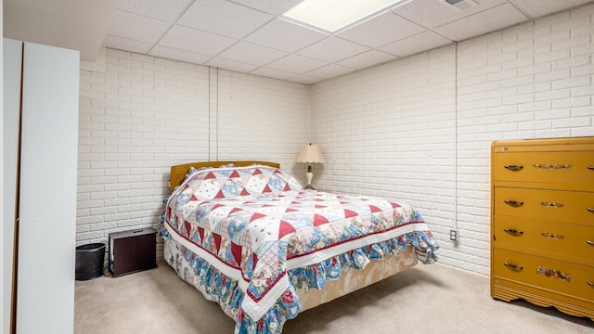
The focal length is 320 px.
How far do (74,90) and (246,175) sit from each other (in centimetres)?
233

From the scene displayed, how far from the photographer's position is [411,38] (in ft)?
10.00

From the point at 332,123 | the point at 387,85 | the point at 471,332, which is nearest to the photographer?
the point at 471,332

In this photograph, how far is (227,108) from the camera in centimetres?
409

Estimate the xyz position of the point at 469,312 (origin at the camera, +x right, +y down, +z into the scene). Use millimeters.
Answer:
(1244, 1049, 2314)

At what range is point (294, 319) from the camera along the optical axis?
2215 mm

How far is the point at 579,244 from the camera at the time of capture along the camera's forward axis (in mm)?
2178

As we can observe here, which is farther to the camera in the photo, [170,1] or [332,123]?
[332,123]

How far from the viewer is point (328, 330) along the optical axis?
6.86 ft

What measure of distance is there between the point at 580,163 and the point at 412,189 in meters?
1.59

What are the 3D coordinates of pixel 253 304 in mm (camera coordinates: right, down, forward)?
(-228, 729, 1695)

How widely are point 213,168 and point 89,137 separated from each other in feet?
4.07

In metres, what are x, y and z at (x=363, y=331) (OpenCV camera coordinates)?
(0.43, 1.06, 2.07)

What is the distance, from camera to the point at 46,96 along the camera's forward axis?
134 cm

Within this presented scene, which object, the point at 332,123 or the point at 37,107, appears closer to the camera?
the point at 37,107

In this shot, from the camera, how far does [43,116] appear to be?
4.36ft

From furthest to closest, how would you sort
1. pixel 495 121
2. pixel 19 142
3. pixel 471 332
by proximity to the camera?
pixel 495 121 → pixel 471 332 → pixel 19 142

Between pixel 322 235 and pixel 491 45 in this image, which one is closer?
pixel 322 235

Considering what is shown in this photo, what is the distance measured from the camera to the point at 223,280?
7.11ft

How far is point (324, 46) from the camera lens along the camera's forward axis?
328 centimetres

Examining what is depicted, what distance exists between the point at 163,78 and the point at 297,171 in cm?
223

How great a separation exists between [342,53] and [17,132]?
2.94 metres

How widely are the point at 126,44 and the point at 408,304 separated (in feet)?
11.4
